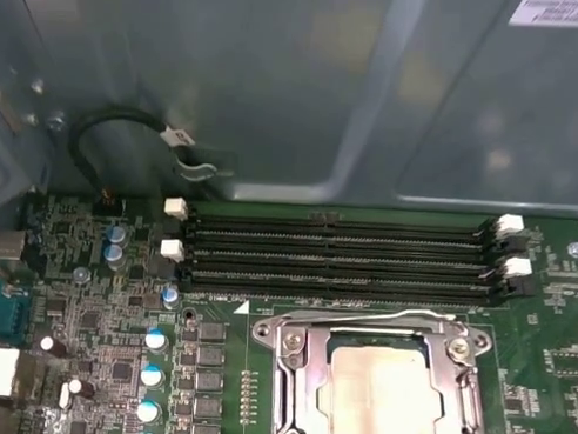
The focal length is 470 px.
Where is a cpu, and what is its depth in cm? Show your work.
Position in the image: (376, 400)
Edge pixels: (318, 401), (439, 404)
Apparent size = sqrt((439 - 318)^2 + (404 - 401)^2) = 121 px
True size ≈ 4.8 cm
Distance = focal length * true size / apparent size = 470 * 4.8 / 121 = 18.6 cm
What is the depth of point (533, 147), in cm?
17.9
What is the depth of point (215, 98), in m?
0.165
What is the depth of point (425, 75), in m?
0.148
